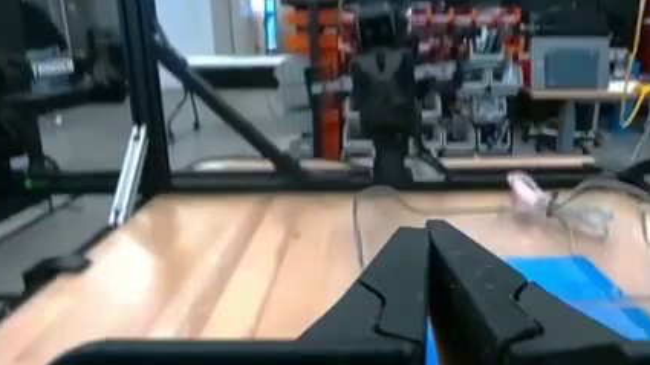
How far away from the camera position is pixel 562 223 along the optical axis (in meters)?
0.598

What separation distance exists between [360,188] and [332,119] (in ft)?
6.252

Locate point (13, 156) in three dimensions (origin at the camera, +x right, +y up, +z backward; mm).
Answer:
(-474, 41, -816)

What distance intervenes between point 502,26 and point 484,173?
5.166 feet

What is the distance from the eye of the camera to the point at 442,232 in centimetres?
9.8

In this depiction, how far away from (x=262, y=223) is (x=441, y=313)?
577 millimetres

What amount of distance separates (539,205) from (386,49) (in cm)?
27.4

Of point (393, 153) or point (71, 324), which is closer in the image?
point (71, 324)

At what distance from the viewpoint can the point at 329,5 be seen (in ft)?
8.174

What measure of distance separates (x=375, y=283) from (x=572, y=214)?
597mm

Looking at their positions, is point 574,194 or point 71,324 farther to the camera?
point 574,194

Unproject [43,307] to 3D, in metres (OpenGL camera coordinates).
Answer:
(-0.254, -0.114, -0.491)

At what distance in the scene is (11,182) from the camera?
32.05 inches

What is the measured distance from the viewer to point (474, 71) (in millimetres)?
2114

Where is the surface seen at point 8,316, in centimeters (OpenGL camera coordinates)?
(-27.8, -11.8, -48.1)

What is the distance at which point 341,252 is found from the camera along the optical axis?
22.32 inches

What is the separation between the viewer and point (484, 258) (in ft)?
0.275

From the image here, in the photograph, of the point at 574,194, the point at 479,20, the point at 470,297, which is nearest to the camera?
the point at 470,297

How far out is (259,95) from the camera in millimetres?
3547

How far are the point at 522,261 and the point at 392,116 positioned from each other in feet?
1.036

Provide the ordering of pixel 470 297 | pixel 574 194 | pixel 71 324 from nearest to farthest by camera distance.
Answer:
pixel 470 297 → pixel 71 324 → pixel 574 194

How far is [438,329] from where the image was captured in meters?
0.091

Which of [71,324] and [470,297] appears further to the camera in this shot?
[71,324]
